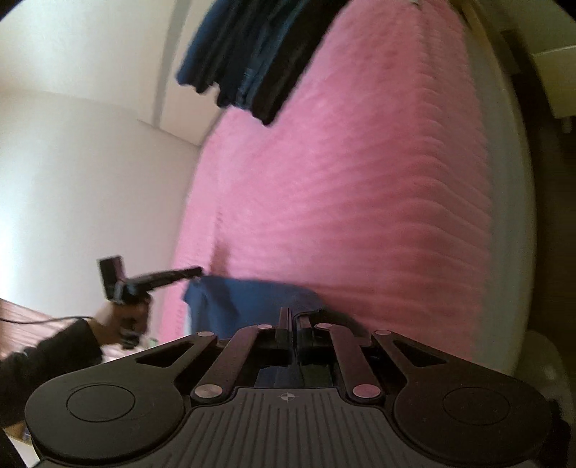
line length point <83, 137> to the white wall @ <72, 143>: 7.7 cm
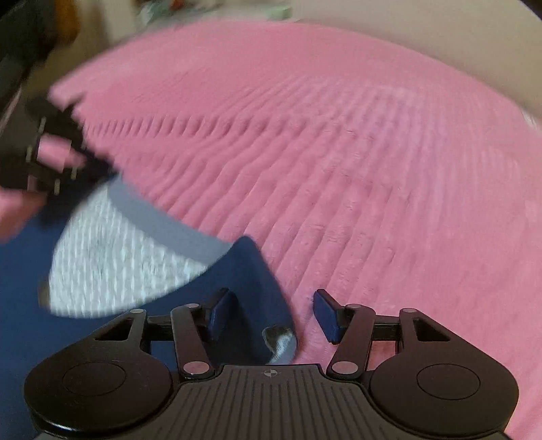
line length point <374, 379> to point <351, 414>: 1.3 cm
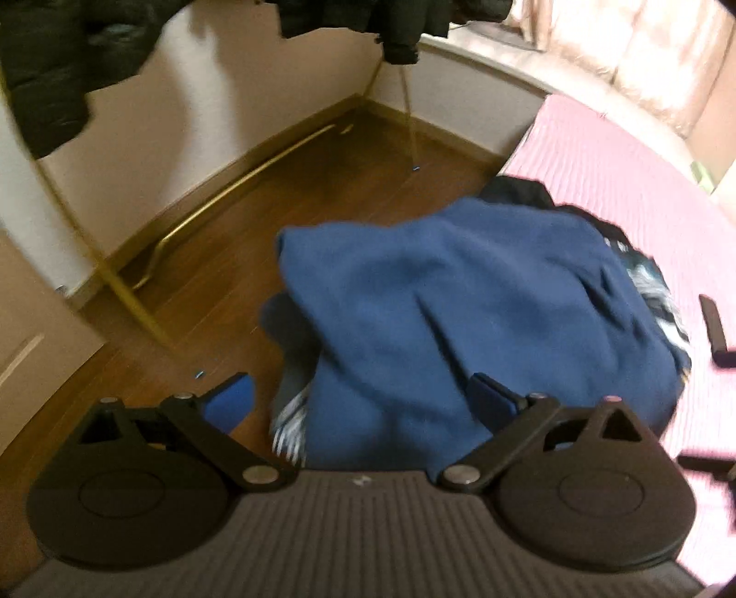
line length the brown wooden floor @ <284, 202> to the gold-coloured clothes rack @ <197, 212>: 35.4 cm
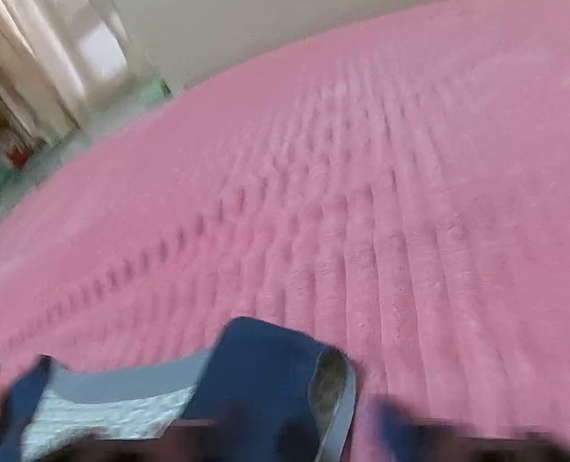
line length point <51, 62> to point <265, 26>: 152.9 cm
